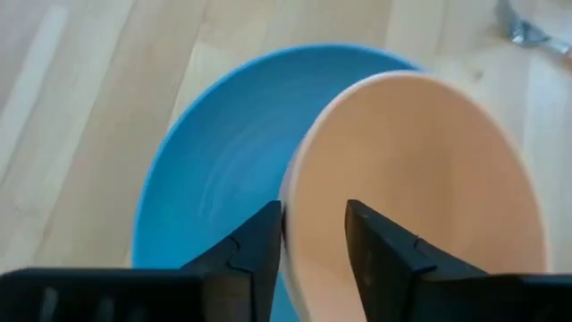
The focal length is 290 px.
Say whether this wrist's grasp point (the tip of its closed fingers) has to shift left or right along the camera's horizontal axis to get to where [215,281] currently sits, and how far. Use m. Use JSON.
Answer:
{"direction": "left", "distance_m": 0.020}

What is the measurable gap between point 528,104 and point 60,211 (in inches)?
14.66

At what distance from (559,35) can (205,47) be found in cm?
32.6

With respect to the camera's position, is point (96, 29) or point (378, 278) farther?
point (96, 29)

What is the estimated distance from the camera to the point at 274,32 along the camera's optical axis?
0.22m

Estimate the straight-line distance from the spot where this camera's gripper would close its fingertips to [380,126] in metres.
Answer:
0.06

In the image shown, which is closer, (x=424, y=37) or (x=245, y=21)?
(x=245, y=21)

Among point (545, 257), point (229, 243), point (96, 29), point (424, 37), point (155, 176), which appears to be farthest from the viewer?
point (424, 37)

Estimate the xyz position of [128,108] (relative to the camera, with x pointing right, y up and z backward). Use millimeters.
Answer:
(-107, 37, -191)

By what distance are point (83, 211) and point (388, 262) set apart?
186mm

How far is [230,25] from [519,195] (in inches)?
8.11

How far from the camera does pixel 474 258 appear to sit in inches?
5.59

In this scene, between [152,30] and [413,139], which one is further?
[152,30]

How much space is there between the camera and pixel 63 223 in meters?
0.18

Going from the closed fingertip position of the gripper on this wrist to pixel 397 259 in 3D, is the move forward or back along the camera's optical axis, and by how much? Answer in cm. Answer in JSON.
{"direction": "back", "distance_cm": 4.2}

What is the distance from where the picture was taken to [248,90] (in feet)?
0.63

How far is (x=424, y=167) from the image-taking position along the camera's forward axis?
14.8 centimetres

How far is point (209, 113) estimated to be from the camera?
18.0cm

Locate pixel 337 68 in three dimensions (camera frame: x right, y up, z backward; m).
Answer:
(0.035, 0.068, -0.205)

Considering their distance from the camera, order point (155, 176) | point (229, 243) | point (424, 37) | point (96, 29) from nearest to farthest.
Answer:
point (229, 243)
point (155, 176)
point (96, 29)
point (424, 37)

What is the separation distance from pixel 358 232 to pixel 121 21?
8.27 inches

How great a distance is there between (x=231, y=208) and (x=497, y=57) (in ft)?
0.87

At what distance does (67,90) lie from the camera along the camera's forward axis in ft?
0.61

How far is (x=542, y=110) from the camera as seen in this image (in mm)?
257

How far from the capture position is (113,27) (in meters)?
0.20

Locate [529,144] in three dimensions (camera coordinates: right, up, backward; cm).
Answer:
(21.0, 1.7, -25.0)

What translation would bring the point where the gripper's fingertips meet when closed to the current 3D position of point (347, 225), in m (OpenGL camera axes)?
(0.011, -0.004, 0.003)
